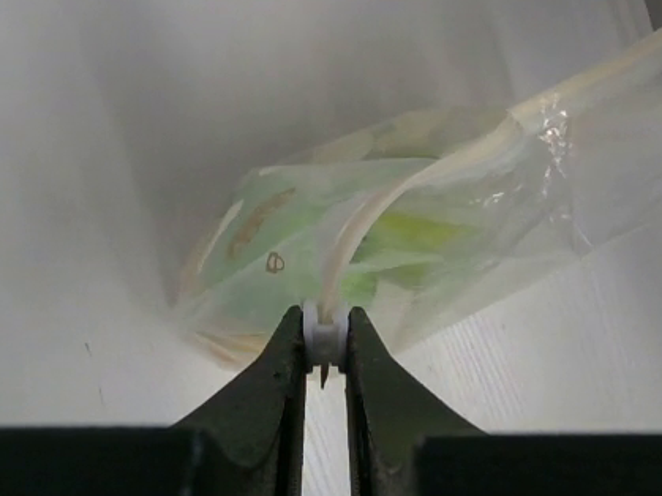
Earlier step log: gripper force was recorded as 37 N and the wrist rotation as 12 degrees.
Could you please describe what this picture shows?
A dark two-fingered gripper is holding the edge of a translucent plastic bag with pale green and yellow-green contents above a whitish surface.
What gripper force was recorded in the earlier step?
The recorded gripper force was 37 N.
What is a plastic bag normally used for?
A plastic bag is normally used for holding, storing or carrying items.
Would the point @ <645, 51> remain out ahead of the end effector after it moves 8.2 inches forward? Write 1 for yes and 0 for no.
0
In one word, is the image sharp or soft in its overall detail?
Soft
can u tell if the point @ <645, 51> is left or right of gripper
Tell me briefly.
Should be right.
